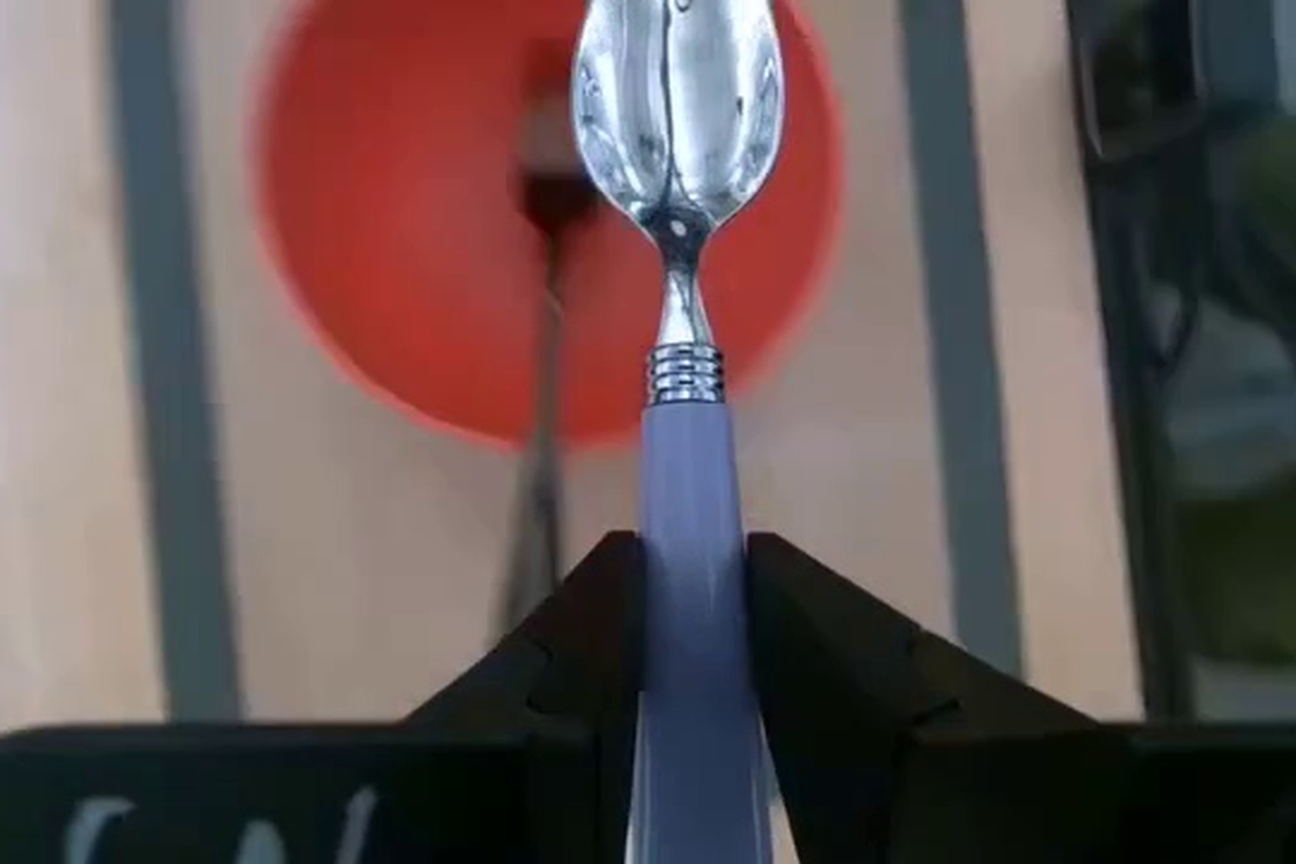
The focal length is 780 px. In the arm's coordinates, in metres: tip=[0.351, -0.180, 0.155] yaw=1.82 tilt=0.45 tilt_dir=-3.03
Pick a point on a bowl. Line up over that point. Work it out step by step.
Bowl: pixel (406, 217)
Going straight down, the gripper lands at: (700, 575)
Error right in the image: about -0.072 m
Error up in the image: about 0.102 m
Image right, in the arm's axes = (cos(yaw), sin(yaw)) = (cos(1.82), sin(1.82)) = (-0.247, 0.969)
Image up, in the arm's axes = (-sin(yaw), cos(yaw)) = (-0.969, -0.247)
Move = error right * image right + error up * image up = -0.072 * (-0.247, 0.969) + 0.102 * (-0.969, -0.247) = (-0.081, -0.095) m
New position = tip + move = (0.351, -0.180) + (-0.081, -0.095) = (0.270, -0.275) m
Distance to move = sqrt((-0.081)^2 + (-0.095)^2) = 0.125 m
Lined up already (within 0.02 m)? 0.125 >= 0.02, so no
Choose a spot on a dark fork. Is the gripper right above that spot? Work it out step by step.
Dark fork: pixel (546, 361)
Going straight down, the gripper lands at: (700, 575)
Error right in the image: about -0.027 m
Error up in the image: about 0.051 m
Image right, in the arm's axes = (cos(yaw), sin(yaw)) = (cos(1.82), sin(1.82)) = (-0.247, 0.969)
Image up, in the arm's axes = (-sin(yaw), cos(yaw)) = (-0.969, -0.247)
Move = error right * image right + error up * image up = -0.027 * (-0.247, 0.969) + 0.051 * (-0.969, -0.247) = (-0.043, -0.039) m
New position = tip + move = (0.351, -0.180) + (-0.043, -0.039) = (0.308, -0.219) m
Distance to move = sqrt((-0.043)^2 + (-0.039)^2) = 0.058 m
Lined up (within 0.02 m)? 0.058 >= 0.02, so no
